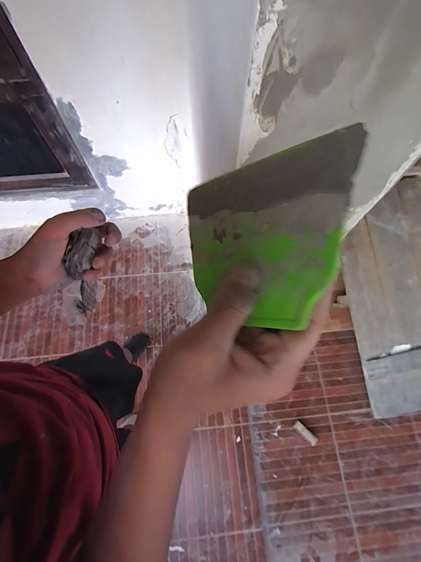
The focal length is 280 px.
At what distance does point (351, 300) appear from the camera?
136.9 cm

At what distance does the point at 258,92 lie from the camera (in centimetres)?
16.3

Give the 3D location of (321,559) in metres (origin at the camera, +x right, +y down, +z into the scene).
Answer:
(0.459, 1.151, 1.139)

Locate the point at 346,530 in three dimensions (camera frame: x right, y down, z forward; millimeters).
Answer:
(574, 1053, 1164)

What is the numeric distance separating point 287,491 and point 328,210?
1479mm

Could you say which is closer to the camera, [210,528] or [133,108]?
[133,108]

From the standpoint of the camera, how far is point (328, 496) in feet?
3.971

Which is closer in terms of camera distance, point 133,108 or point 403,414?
point 133,108

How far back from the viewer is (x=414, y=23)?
135mm

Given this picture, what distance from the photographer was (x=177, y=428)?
0.178 meters

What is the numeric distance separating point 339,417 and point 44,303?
5.191 feet

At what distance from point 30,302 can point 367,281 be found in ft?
5.608

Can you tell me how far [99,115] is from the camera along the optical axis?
1035mm

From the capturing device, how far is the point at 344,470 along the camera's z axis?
1.239 m

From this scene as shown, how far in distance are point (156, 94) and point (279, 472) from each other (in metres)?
1.645

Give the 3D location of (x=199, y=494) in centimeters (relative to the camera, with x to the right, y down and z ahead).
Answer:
(-4.7, 94.5, 122.4)

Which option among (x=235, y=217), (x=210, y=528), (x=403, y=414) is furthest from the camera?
(x=403, y=414)

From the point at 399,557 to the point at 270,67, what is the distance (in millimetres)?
1756

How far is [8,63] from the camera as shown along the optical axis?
84.3 centimetres

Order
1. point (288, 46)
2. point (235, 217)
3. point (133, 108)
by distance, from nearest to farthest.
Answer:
1. point (288, 46)
2. point (235, 217)
3. point (133, 108)

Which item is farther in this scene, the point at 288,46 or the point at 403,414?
the point at 403,414

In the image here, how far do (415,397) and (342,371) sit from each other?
0.332 m

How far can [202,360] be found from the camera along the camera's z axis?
0.143 meters
